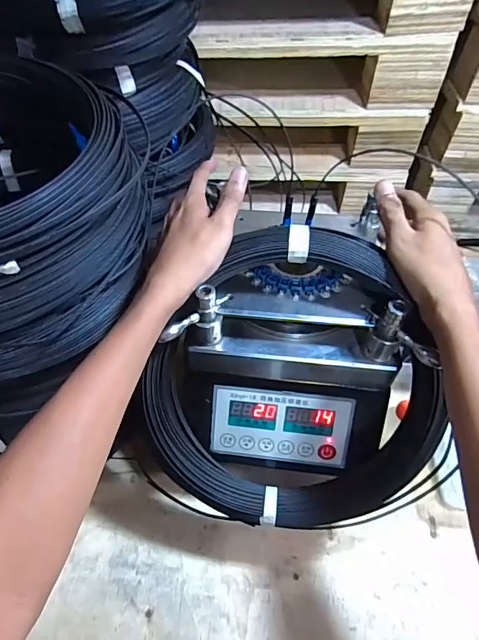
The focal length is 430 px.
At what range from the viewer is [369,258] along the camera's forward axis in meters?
0.416

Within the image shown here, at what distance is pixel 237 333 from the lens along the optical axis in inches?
18.54

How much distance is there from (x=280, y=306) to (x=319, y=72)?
0.679 m

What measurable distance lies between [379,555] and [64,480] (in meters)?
0.432

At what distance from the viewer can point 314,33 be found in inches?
30.69

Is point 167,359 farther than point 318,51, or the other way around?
point 318,51

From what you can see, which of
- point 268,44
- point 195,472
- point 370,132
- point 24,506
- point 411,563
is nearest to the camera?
point 24,506

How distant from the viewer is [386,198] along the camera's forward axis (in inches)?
16.76

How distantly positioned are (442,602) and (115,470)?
0.430 metres

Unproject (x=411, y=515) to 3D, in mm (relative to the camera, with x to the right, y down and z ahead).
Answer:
(220, 256, 576)

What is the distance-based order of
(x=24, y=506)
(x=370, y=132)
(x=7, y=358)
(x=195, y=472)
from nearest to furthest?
1. (x=24, y=506)
2. (x=7, y=358)
3. (x=195, y=472)
4. (x=370, y=132)

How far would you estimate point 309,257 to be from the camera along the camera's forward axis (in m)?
0.414

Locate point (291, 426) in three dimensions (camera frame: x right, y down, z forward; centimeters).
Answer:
(5.5, 12.1, 48.6)

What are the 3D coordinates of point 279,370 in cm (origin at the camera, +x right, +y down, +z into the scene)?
(3.9, 5.5, 45.7)

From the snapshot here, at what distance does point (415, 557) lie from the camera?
543 mm

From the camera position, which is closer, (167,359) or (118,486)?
(167,359)

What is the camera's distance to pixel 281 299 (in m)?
0.444

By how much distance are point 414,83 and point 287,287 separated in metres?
0.594

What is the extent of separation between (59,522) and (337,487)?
12.38 inches

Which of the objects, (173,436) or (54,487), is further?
(173,436)

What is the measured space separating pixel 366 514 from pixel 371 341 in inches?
7.23

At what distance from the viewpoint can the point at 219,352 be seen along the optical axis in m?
0.451

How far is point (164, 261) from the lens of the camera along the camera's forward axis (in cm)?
37.4
